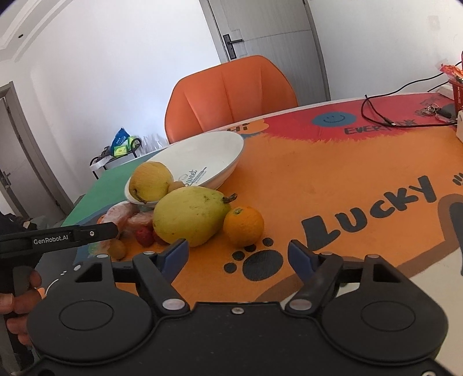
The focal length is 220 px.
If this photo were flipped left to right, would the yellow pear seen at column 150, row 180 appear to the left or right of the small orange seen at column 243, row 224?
Right

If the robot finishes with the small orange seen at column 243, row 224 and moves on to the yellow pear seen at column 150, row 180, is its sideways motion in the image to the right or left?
Left

